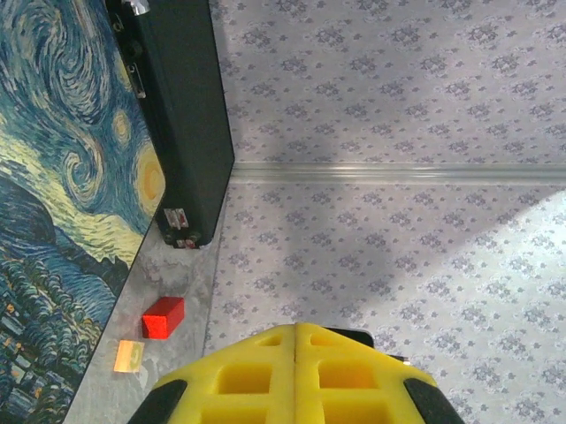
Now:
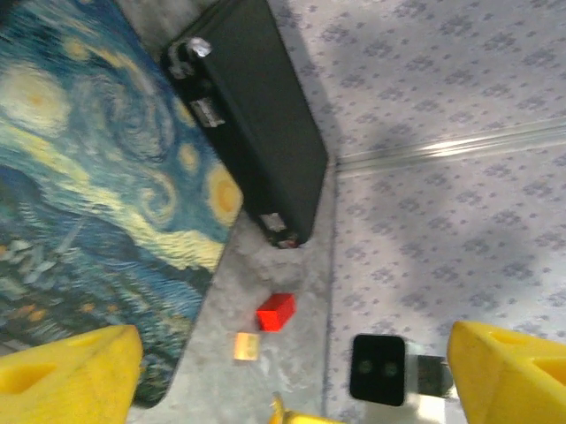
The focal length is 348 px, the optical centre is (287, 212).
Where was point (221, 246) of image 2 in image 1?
[140, 237]
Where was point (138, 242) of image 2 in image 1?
[54, 221]
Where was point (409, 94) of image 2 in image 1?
[312, 114]
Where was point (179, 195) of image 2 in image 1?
[107, 170]
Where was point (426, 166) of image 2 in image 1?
[314, 185]
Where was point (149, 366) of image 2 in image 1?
[49, 386]
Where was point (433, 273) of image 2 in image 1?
[311, 285]
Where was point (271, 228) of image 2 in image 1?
[172, 224]
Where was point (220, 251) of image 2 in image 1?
[138, 244]
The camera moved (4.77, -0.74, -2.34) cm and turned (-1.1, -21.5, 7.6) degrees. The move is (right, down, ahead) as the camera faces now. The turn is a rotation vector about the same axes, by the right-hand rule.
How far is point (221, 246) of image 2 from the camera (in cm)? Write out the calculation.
Match in image 1: (140, 237)
Lens distortion: small
Without the rotation = (140, 237) rotated by (1.1, 21.5, -7.6) degrees = (282, 238)
Shift in x = 282 - 221 = 61 px
Pixels from centre = 282 - 287 = -5 px
Depth = (focal length * move right - pixels from centre * move ahead) / shift = (348 * 4.77 - (-5) * (-2.34)) / 61 = (1659.96 - 11.7) / 61 = 1648.26 / 61 = 27.0 cm
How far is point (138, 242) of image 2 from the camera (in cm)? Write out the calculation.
Match in image 1: (54, 221)
Lens distortion: small
Without the rotation = (54, 221) rotated by (1.1, 21.5, -7.6) degrees = (213, 232)
Shift in x = 213 - 138 = 75 px
Pixels from centre = 213 - 287 = -74 px
Depth = (focal length * move right - pixels from centre * move ahead) / shift = (348 * 4.77 - (-74) * (-2.34)) / 75 = (1659.96 - 173.16) / 75 = 1486.8 / 75 = 19.8 cm
